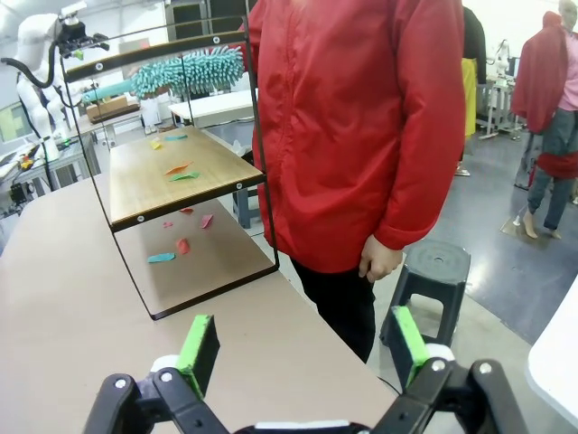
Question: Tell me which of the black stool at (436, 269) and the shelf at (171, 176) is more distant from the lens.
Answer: the black stool

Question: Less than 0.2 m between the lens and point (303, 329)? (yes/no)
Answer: no

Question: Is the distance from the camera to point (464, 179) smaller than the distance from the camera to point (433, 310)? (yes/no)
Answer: no

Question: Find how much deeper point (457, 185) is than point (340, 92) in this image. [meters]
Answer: 2.09 m

